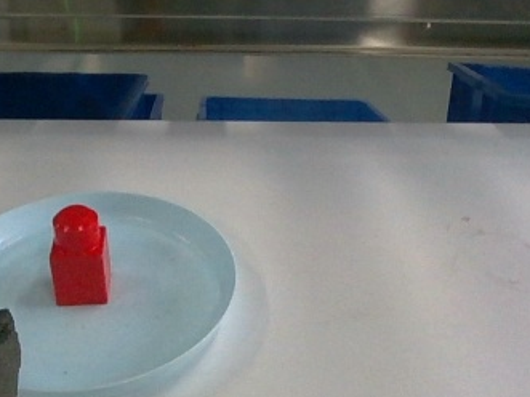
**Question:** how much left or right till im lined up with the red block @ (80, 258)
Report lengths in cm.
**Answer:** left 9.8

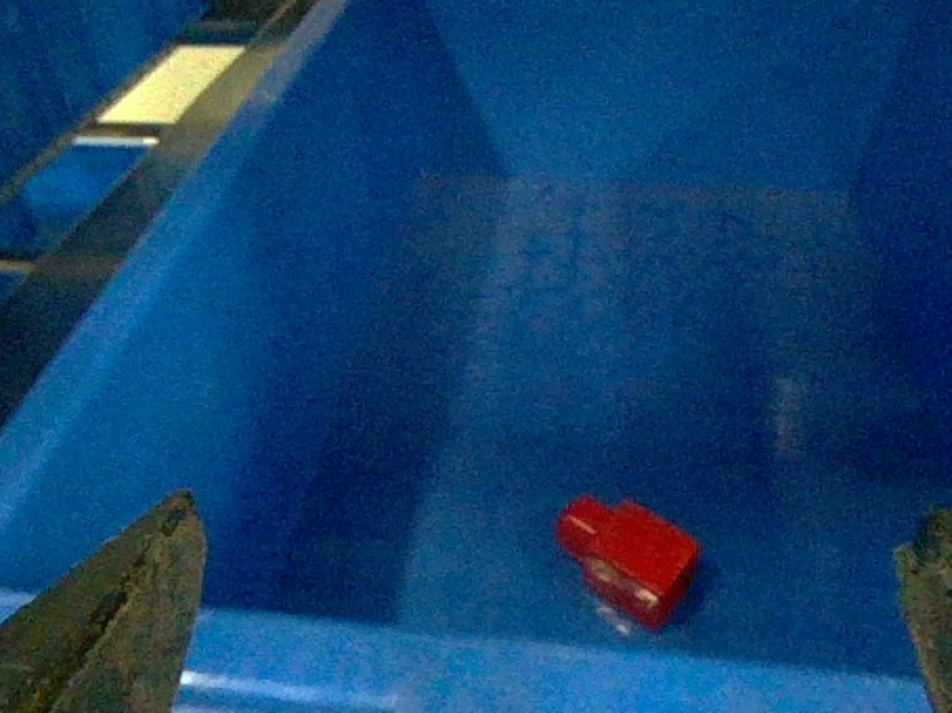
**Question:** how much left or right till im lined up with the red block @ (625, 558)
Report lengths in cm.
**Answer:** right 4.7

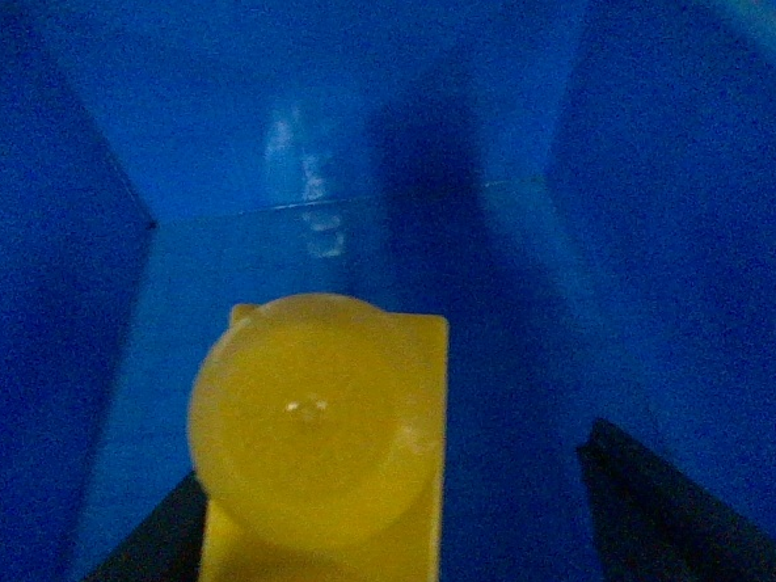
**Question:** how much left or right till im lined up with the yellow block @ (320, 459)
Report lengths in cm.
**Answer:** left 1.5

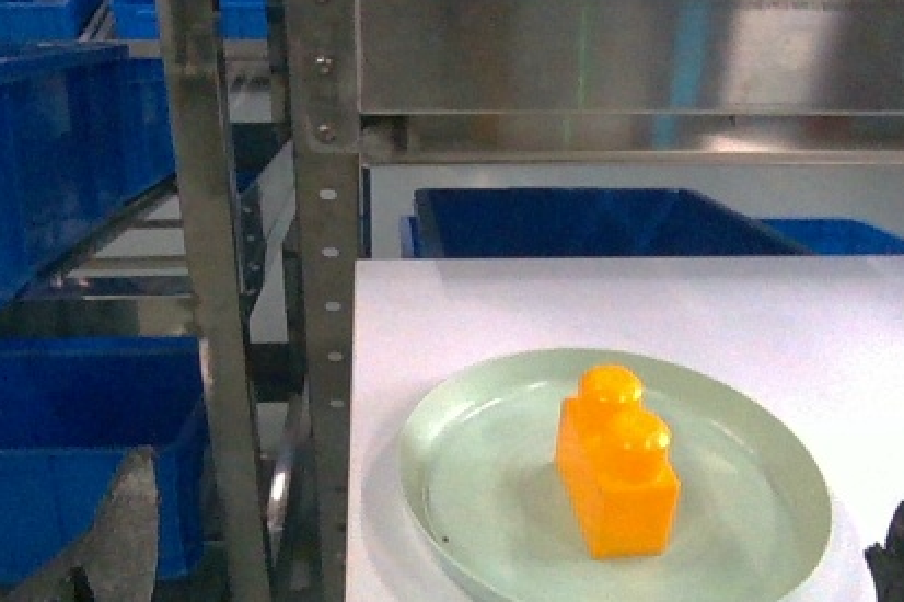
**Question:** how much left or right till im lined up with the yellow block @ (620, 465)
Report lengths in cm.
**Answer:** right 6.4

